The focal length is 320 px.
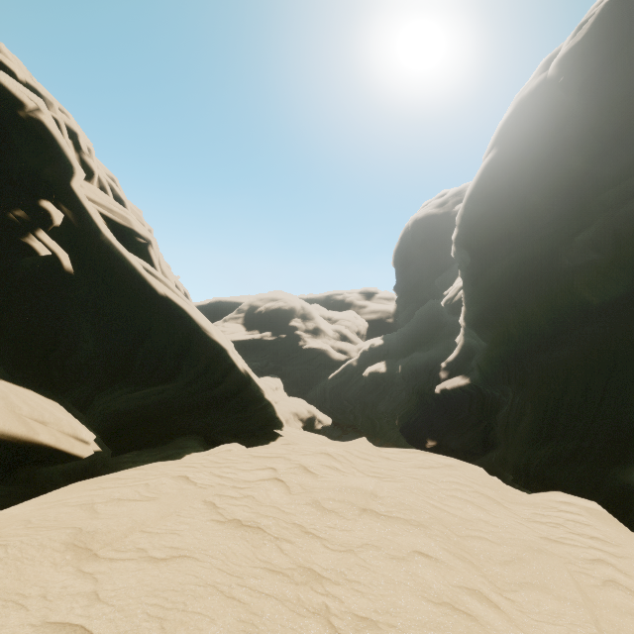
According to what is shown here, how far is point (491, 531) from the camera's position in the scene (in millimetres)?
4113

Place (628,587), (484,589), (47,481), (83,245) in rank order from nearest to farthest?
1. (484,589)
2. (628,587)
3. (47,481)
4. (83,245)

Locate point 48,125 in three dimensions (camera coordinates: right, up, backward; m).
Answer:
(-6.46, 4.60, -7.61)

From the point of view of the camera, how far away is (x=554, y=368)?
20328 millimetres

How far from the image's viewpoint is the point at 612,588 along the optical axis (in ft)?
11.3

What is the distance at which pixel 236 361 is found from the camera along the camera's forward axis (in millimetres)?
13305

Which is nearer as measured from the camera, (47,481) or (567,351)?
(47,481)

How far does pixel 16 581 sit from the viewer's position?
2.07 meters

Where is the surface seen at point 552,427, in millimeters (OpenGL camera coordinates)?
(14160, -6648, -19078)

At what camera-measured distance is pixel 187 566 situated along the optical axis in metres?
2.43

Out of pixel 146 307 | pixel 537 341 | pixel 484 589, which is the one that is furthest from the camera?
pixel 537 341

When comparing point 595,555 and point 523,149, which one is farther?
point 523,149

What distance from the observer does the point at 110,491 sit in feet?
11.5

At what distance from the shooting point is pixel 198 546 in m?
2.71

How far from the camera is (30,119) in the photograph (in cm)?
736

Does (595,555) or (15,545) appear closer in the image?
(15,545)

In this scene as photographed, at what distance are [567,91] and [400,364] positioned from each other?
1462 inches

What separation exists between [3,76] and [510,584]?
12.4 meters

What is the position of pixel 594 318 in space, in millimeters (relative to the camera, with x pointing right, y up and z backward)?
(16792, -90, -19156)

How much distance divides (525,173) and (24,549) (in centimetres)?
3048

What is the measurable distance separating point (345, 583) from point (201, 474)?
2424mm

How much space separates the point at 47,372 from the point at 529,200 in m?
29.6

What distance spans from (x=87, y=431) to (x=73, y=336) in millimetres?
3185
